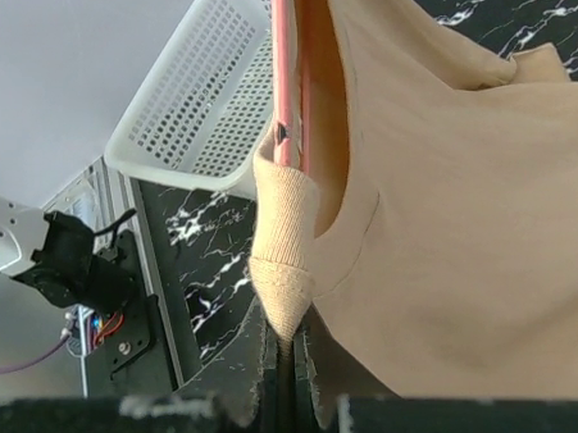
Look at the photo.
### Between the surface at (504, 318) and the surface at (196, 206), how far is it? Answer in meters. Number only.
0.416

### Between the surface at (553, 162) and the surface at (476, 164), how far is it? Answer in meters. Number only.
0.059

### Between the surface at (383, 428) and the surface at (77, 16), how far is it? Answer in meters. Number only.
0.785

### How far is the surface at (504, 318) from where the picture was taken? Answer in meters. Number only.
0.362

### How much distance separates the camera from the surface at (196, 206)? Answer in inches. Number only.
25.9

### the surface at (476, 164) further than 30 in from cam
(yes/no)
No

